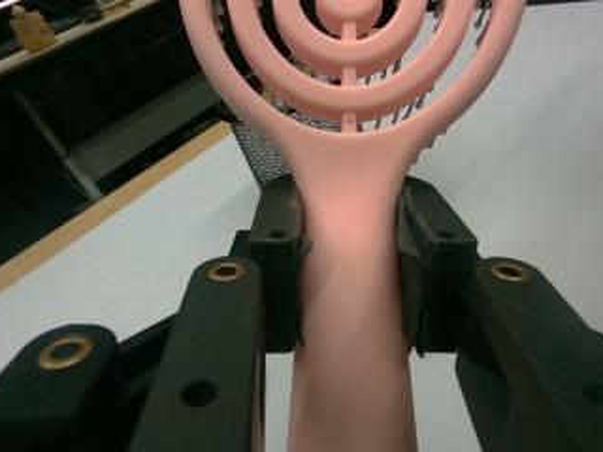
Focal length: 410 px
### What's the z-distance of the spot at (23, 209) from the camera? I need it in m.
~1.469 m

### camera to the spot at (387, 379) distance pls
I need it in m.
~0.084 m

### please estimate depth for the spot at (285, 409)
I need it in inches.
~7.8 in

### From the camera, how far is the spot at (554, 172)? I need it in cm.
~26.2 cm

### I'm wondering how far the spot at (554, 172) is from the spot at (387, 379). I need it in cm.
~24.2 cm

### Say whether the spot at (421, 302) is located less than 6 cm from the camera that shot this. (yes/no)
no

